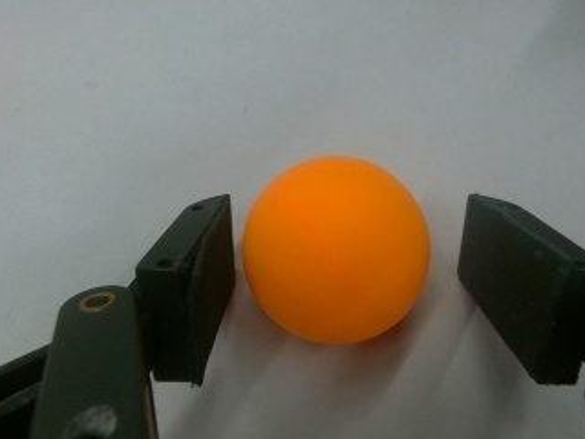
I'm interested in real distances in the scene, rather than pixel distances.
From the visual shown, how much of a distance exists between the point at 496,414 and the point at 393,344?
0.088 ft

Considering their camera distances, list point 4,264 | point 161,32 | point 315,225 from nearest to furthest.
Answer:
point 315,225, point 4,264, point 161,32

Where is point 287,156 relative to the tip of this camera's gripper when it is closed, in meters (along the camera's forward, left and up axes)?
(0.013, 0.015, 0.022)

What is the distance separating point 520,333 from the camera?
71 mm

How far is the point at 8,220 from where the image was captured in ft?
0.386

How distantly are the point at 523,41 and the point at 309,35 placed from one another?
8.1cm

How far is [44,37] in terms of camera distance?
15.6 cm

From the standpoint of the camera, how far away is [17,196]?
0.121 meters

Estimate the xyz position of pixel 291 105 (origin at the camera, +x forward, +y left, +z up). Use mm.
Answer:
(135, 0, 39)

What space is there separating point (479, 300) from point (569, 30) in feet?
0.414

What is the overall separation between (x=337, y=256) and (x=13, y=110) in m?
0.132

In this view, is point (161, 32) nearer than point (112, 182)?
No

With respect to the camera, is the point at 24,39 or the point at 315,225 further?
the point at 24,39

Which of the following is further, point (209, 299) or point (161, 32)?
point (161, 32)

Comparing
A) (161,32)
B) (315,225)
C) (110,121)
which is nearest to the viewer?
(315,225)

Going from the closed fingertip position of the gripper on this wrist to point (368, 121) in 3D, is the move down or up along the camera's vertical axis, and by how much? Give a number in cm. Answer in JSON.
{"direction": "up", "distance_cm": 3.4}

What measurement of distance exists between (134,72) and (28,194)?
56 mm

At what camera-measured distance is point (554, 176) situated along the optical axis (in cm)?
11.7

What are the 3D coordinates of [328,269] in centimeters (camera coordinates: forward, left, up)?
(6.9, -0.6, -0.9)

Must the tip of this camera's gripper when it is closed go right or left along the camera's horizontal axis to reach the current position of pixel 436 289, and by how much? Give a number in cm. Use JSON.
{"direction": "right", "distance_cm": 2.3}

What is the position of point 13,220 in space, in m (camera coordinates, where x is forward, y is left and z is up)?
(0.118, 0.081, 0.000)

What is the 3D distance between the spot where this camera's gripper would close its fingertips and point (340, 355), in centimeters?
3.5

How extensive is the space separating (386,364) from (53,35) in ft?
0.553

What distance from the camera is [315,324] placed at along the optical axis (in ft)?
0.241

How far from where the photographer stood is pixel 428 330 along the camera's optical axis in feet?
0.319

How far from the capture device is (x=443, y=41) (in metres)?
0.147

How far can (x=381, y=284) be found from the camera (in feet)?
0.230
